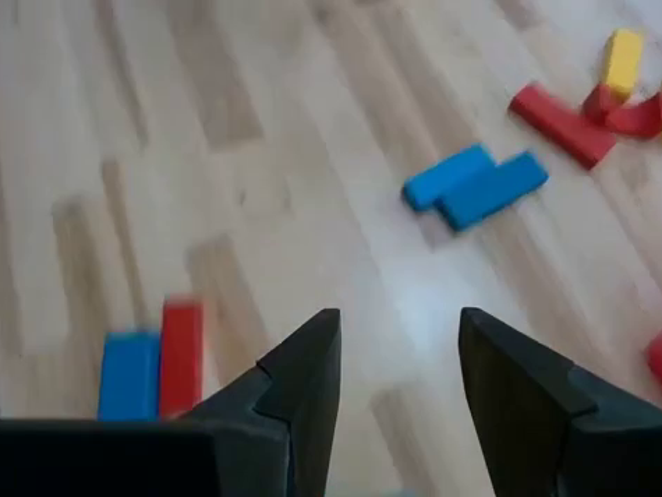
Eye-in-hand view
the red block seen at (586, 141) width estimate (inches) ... 1.2
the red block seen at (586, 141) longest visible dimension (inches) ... 3.5
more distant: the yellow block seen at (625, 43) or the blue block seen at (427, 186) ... yellow block
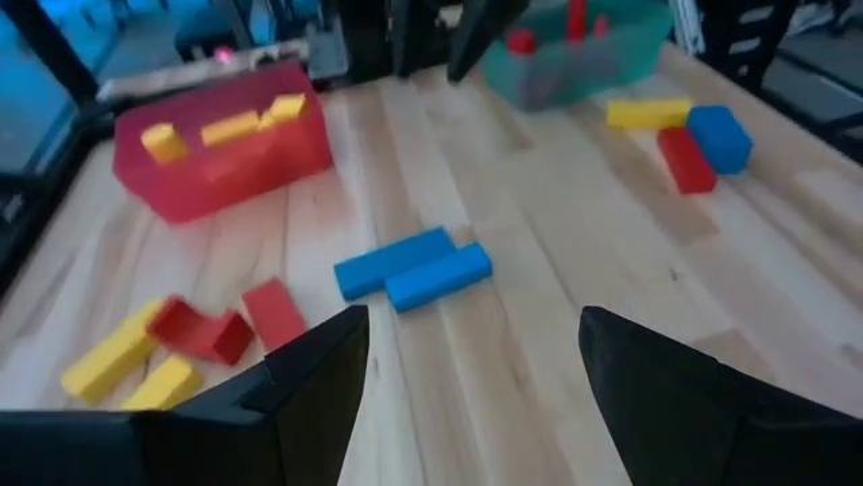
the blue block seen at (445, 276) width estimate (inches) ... 1.0
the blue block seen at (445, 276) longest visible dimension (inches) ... 3.0
